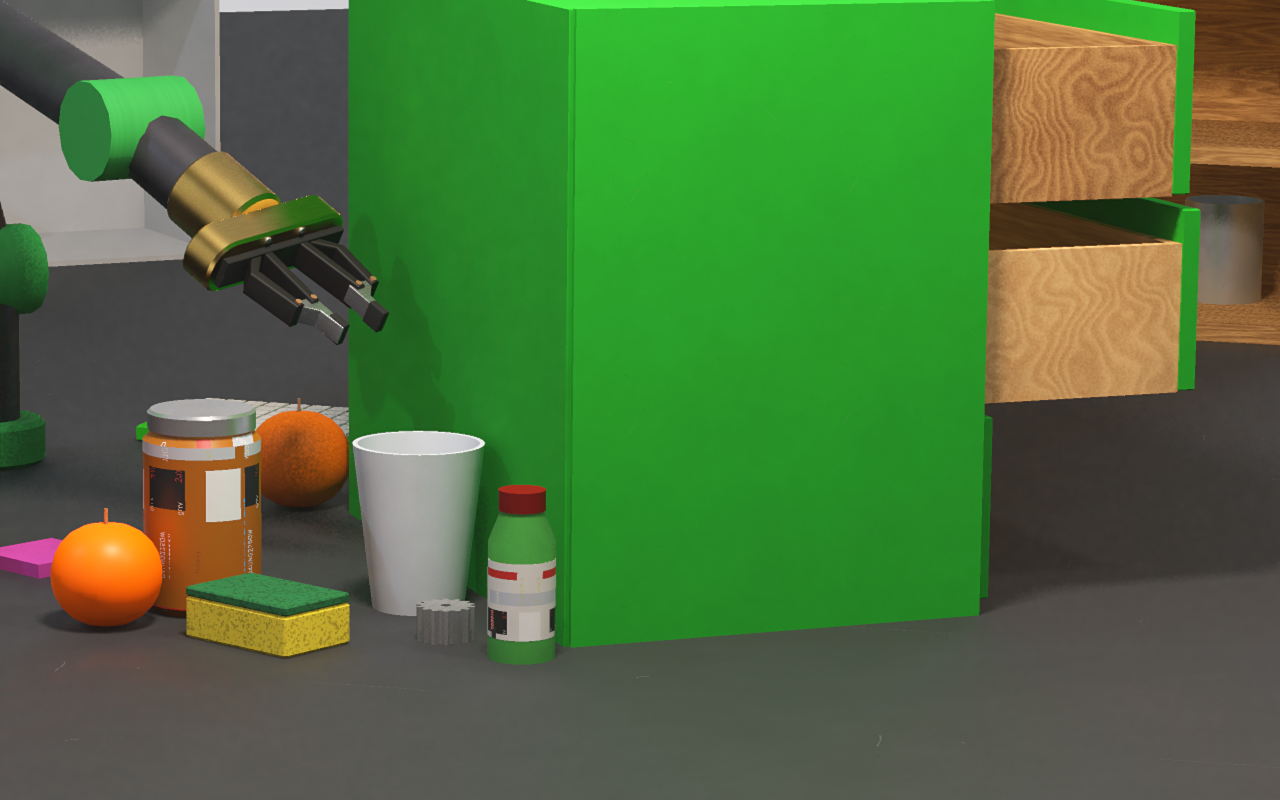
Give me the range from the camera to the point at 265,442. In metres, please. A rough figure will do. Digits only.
3.1
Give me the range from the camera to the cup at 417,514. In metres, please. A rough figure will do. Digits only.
2.7
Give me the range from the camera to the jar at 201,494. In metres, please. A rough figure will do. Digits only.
2.7
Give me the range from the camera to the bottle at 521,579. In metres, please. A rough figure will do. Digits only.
2.6
